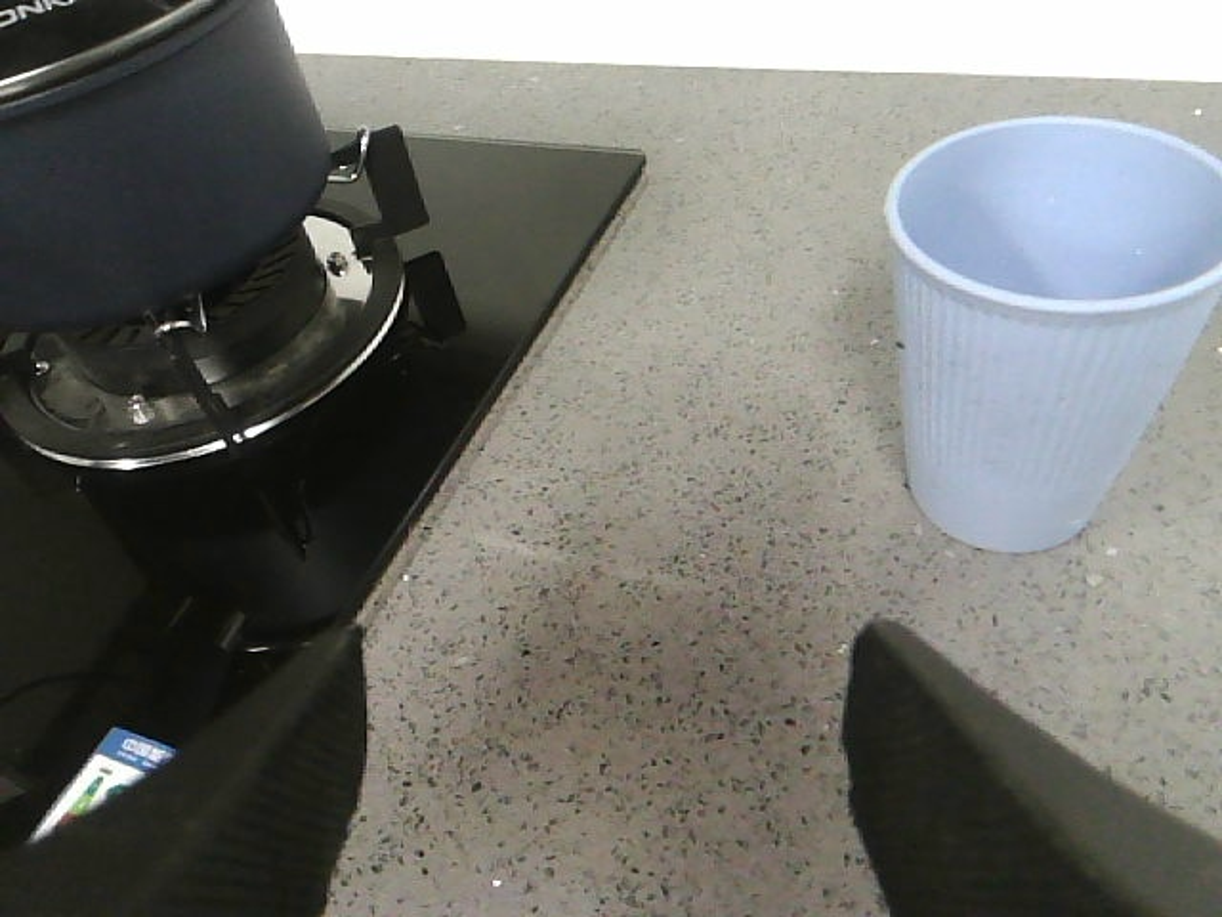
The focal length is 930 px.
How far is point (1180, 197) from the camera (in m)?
0.24
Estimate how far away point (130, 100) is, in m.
0.29
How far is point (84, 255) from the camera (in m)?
0.31
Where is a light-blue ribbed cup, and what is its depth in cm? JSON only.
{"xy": [1051, 325], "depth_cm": 21.0}
